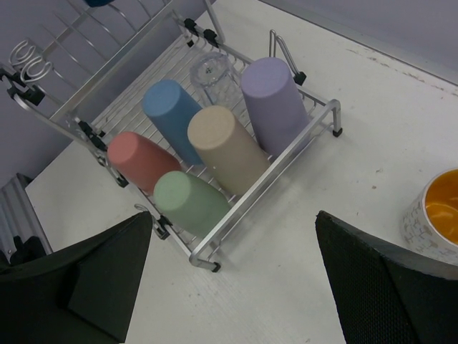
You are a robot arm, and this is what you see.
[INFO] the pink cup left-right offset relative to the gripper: 5.4 inches to the left.
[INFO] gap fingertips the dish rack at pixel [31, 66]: 15.5 inches.
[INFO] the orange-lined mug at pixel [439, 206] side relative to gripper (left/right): Right.
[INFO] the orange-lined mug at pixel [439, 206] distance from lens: 14.5 inches.
